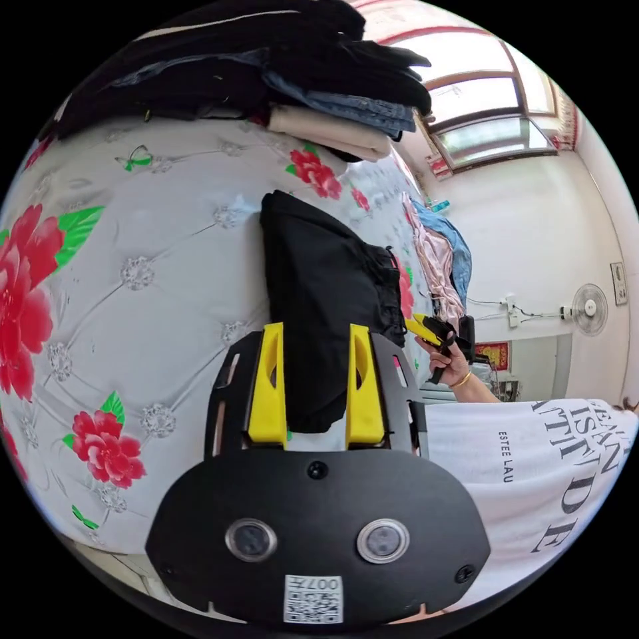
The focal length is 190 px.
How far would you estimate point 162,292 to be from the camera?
0.126 m

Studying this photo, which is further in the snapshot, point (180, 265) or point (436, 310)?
point (436, 310)

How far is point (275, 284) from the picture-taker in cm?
19.5

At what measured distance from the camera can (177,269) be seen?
0.447 ft

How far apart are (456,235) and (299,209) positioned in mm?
1051

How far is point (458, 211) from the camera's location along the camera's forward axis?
147.9 centimetres

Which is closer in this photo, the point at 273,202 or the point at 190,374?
the point at 190,374

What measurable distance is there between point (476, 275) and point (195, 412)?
2132 millimetres

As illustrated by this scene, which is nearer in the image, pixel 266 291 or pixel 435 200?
pixel 266 291

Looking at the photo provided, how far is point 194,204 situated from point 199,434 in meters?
0.228

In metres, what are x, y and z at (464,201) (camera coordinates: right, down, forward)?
(1.551, -1.326, 1.397)

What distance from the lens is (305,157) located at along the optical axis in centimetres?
28.3

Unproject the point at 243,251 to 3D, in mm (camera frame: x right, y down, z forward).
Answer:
(-85, -80, 187)

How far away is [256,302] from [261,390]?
0.137 meters

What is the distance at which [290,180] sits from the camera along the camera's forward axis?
0.821 ft

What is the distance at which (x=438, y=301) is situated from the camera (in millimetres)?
757

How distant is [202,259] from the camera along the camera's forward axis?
154 mm

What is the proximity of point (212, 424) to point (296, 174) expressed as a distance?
0.361 m

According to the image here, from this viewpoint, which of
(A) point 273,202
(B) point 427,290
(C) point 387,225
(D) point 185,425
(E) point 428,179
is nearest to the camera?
(D) point 185,425

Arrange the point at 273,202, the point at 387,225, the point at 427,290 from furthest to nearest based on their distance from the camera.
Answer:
the point at 427,290 → the point at 387,225 → the point at 273,202

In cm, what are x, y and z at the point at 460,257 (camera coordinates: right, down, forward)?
(75.6, -36.3, 81.1)

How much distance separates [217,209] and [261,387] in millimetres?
198

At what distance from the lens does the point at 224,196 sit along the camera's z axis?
17.1 centimetres
